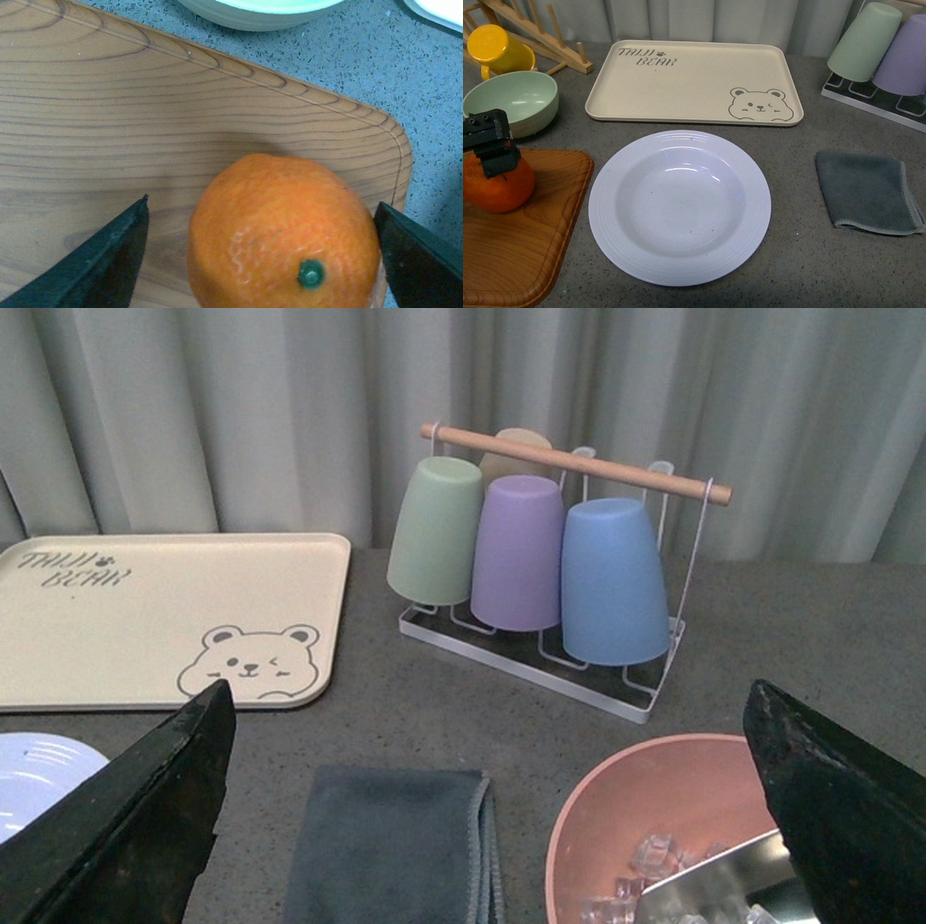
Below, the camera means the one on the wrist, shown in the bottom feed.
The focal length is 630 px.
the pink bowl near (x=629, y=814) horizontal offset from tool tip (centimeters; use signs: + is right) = +10.2
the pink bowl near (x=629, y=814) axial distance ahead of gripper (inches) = 5.8
